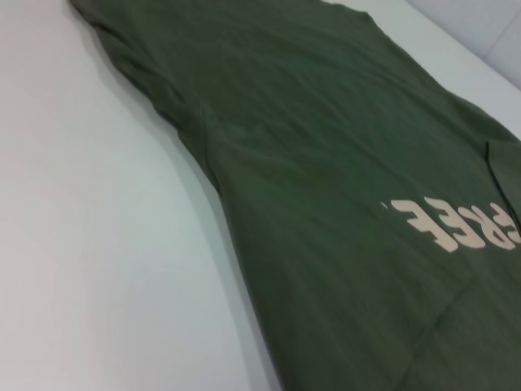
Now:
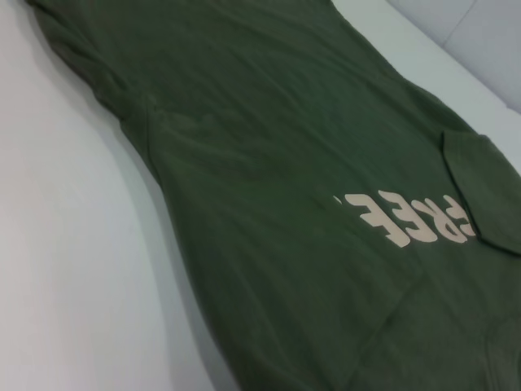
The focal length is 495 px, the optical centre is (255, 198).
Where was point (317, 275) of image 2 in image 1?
[368, 275]
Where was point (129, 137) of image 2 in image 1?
[188, 145]
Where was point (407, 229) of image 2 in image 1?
[454, 234]
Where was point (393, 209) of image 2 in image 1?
[440, 215]
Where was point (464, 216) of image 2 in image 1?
[511, 223]
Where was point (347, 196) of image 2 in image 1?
[393, 202]
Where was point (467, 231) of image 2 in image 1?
[515, 238]
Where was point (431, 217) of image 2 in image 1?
[478, 224]
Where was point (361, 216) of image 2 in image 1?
[408, 221]
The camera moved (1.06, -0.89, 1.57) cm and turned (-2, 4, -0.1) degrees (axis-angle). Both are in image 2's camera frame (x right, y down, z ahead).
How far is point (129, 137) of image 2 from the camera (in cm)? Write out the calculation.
Same point in image 1: (188, 145)
Lens distortion: small
Corrected for the turn = (188, 145) rotated by (2, -4, 0.1) degrees = (152, 127)
Parallax in x = 152 - 129 = 23 px
Pixels from centre = 152 - 255 = -103 px
Depth = (focal length · move right - pixels from centre · move ahead) / parallax = (495 · 1.06 - (-103) · 1.57) / 23 = (524.7 - (-161.71)) / 23 = 686.41 / 23 = 29.8 cm
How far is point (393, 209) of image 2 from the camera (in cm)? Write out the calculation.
Same point in image 1: (440, 215)
Lens distortion: small
Corrected for the turn = (440, 215) rotated by (2, -4, 0.1) degrees = (401, 198)
Parallax in y = 198 - 209 = -11 px
Pixels from centre = 198 - 198 = 0 px
Depth = (focal length · move down - pixels from centre · move ahead) / parallax = (495 · (-0.89) - 0 · 1.57) / (-11) = (-440.55 - 0) / (-11) = -440.55 / (-11) = 40.1 cm
